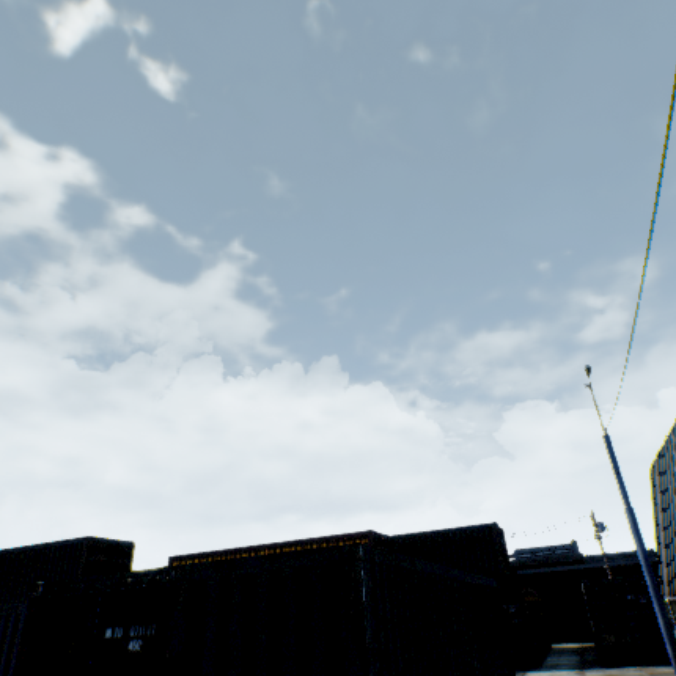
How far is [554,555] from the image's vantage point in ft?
197

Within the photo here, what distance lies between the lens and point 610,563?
176 ft

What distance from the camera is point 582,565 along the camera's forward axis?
54.5m

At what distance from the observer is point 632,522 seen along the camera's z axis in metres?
17.0

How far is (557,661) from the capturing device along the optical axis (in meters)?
21.4

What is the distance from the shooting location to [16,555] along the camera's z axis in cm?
2222

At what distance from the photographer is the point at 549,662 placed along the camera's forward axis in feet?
69.0

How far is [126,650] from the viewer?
641cm
